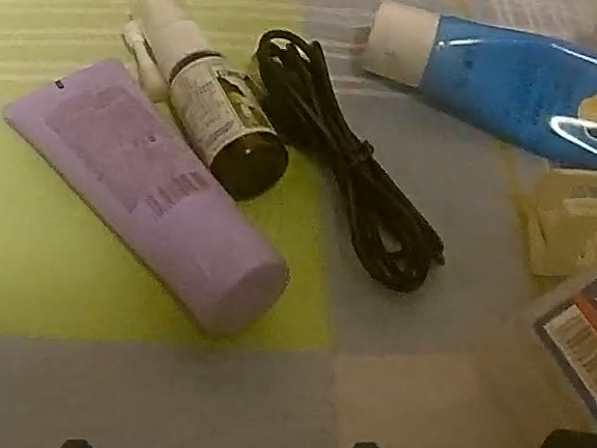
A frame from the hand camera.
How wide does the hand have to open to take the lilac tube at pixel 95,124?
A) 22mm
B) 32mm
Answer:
B)
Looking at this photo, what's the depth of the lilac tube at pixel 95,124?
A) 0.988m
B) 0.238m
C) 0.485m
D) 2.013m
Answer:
B)
